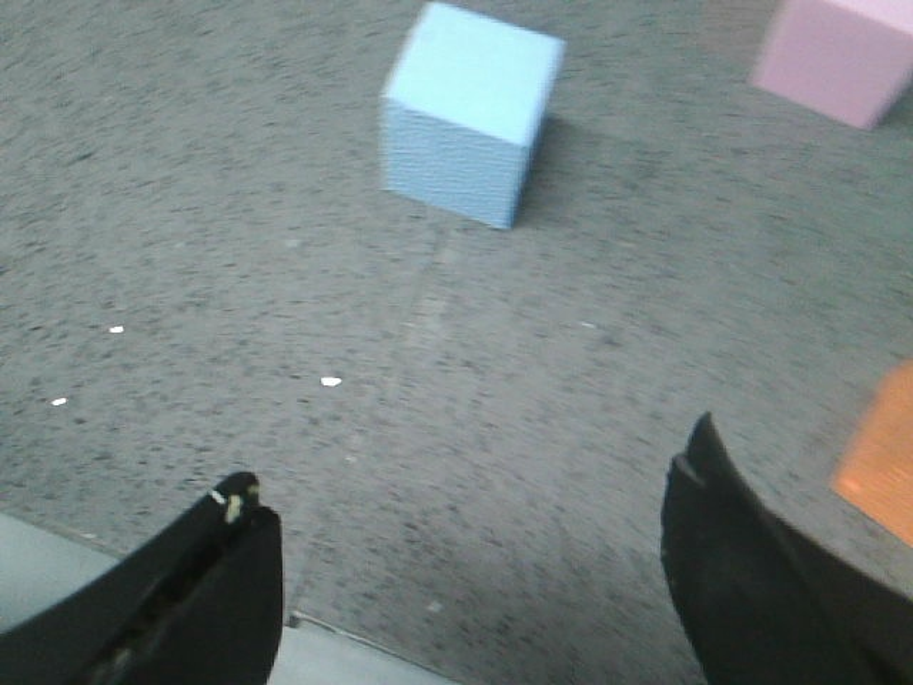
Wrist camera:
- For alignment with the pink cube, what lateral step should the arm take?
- right 18.2 centimetres
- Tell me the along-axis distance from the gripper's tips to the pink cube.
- 27.3 centimetres
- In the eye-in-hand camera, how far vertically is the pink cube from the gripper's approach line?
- up 7.3 centimetres
